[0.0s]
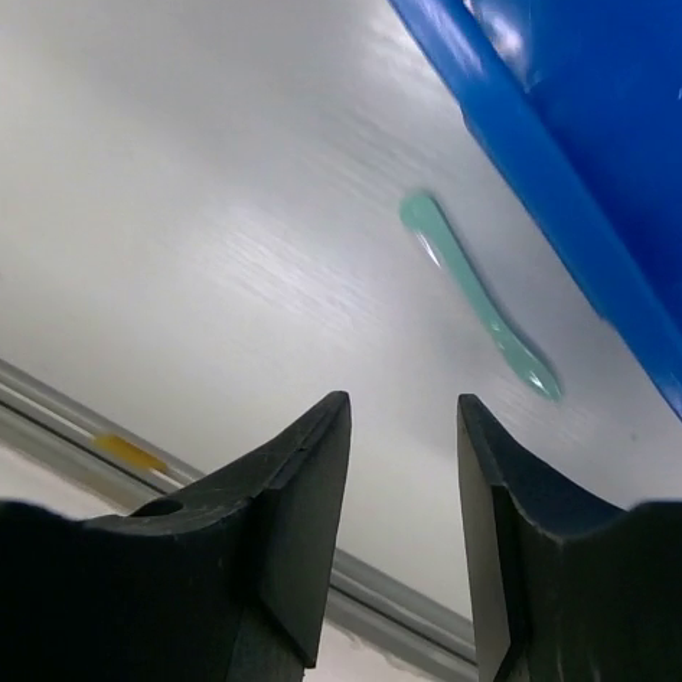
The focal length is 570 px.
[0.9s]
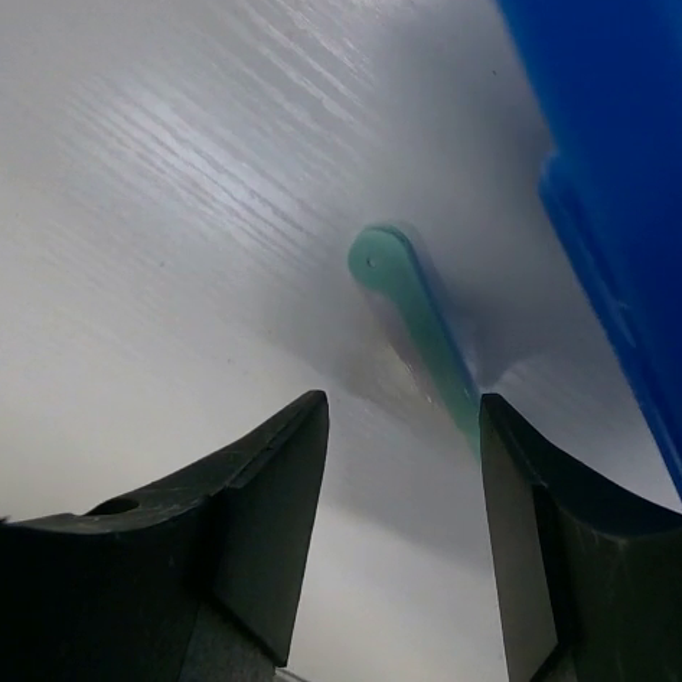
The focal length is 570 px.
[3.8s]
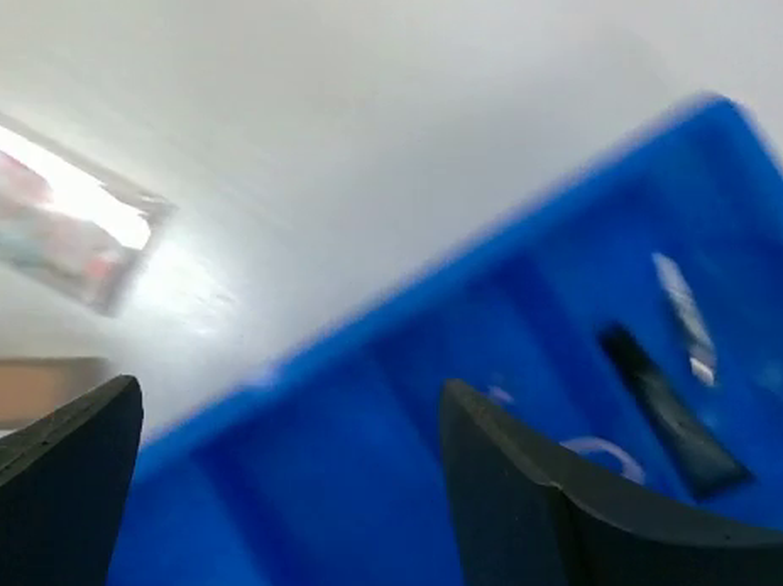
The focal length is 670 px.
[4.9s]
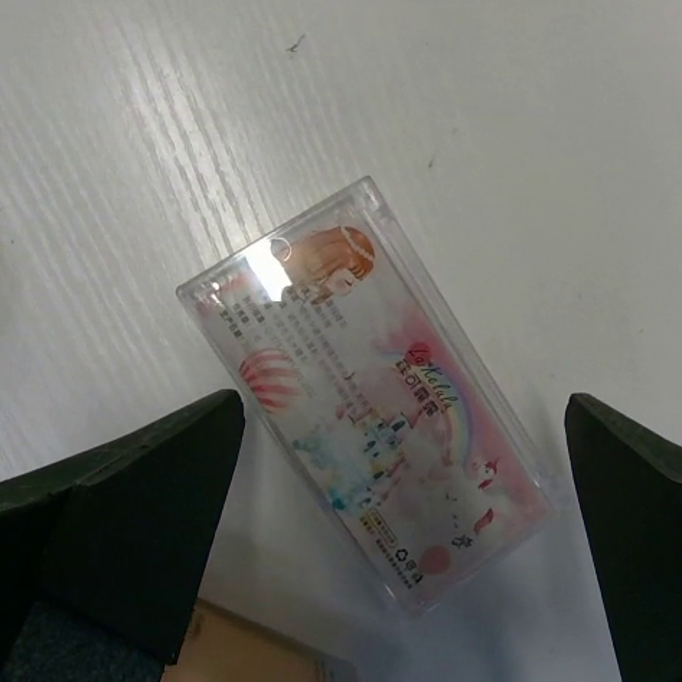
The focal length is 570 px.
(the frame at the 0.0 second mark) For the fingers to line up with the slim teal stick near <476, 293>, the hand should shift 3 centimeters right.
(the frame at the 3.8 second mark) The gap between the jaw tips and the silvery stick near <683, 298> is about 26 centimeters.
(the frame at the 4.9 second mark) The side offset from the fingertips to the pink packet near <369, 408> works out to 1 centimeter left.
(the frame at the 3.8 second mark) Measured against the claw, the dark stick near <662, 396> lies right.
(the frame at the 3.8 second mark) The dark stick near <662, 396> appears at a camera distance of 31 centimeters.
